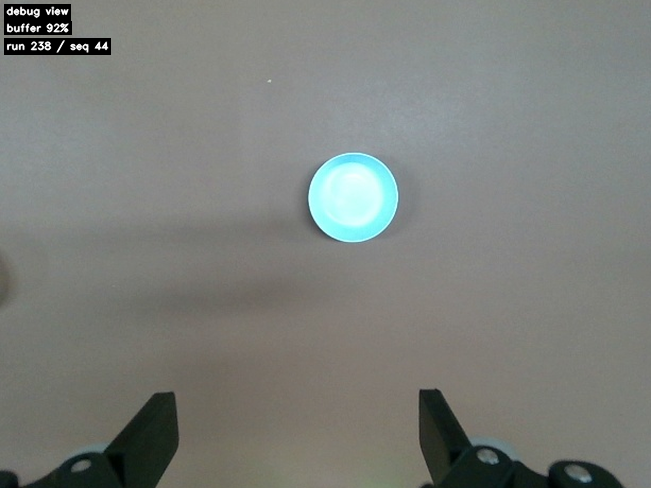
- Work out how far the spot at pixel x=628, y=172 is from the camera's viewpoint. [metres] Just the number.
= 0.588
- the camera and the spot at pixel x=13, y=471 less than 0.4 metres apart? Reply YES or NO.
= NO
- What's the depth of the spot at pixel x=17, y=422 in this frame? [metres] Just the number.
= 0.669
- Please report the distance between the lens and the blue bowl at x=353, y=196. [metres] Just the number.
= 0.592
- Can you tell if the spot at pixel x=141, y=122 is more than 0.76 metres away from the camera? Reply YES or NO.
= NO
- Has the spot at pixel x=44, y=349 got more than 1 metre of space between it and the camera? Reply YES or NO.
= NO
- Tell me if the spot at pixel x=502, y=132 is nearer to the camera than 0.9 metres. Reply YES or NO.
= YES
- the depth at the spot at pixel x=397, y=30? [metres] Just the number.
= 0.553
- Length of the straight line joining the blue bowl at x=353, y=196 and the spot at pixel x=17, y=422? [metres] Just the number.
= 0.661
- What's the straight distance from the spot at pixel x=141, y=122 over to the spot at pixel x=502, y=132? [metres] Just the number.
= 0.509
